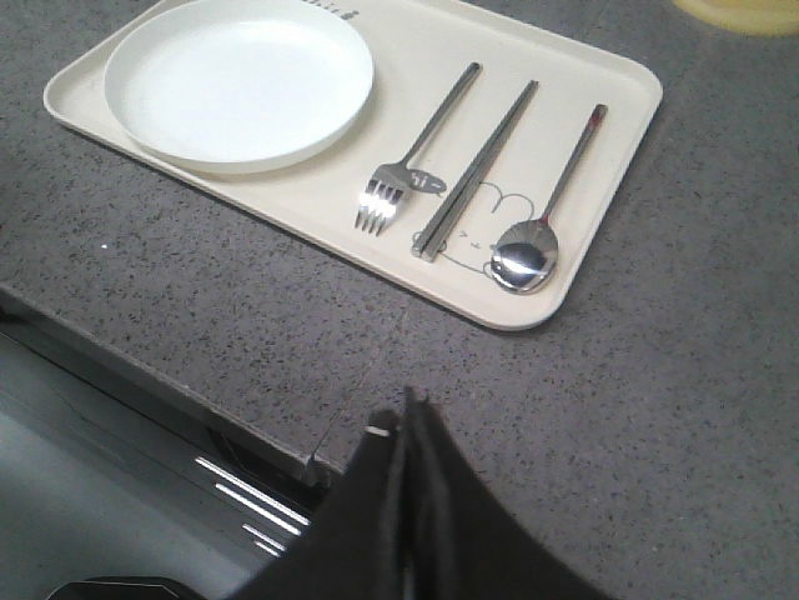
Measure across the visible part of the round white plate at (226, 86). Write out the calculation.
Physical size ~ 18.3 cm
Opposite edges: (105, 86), (371, 86)
Size in the image = 371 - 105 = 266 px
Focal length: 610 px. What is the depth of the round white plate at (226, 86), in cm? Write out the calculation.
Depth = focal length * physical size / size in the image = 610 * 18.3 / 266 = 42.0 cm
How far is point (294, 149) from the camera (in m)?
0.389
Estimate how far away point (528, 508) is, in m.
0.290
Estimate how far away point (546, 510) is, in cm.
28.9
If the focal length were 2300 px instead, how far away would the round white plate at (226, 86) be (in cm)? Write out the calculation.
Depth = focal length * physical size / size in the image = 2300 * 18.3 / 266 = 158.2 cm
